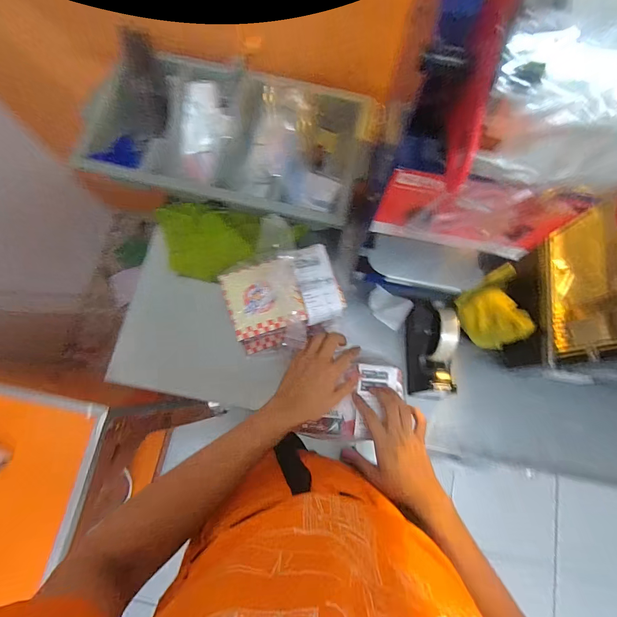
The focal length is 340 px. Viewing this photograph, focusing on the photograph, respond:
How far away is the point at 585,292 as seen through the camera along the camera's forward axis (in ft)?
1.656

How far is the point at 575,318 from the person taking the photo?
507 mm

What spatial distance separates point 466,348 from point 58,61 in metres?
1.809

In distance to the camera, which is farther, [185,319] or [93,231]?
[93,231]

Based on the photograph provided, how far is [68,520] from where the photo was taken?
0.529 m

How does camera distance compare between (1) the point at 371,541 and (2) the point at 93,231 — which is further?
(2) the point at 93,231

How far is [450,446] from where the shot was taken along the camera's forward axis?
0.608m

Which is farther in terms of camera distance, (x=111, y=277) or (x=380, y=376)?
(x=111, y=277)

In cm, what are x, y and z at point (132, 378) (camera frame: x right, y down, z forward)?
(-33.4, 13.3, 64.9)

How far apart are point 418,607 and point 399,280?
38.2cm

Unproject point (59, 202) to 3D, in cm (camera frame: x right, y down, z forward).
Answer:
(-107.3, -45.7, 147.0)

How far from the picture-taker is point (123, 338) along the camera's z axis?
641mm

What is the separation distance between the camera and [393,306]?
2.114 ft

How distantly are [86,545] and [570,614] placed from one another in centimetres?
190.7

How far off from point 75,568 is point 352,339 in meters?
0.518

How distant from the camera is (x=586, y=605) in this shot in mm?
1360

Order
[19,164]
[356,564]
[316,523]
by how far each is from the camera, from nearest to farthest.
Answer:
[356,564], [316,523], [19,164]

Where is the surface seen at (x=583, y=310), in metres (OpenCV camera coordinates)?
(0.405, 0.004, 0.501)

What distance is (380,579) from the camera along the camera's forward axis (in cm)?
25.7

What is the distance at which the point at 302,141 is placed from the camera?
0.642 metres

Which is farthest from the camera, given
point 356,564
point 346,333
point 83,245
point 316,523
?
point 83,245

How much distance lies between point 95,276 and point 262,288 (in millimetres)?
1512

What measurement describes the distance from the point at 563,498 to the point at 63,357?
2.251 metres
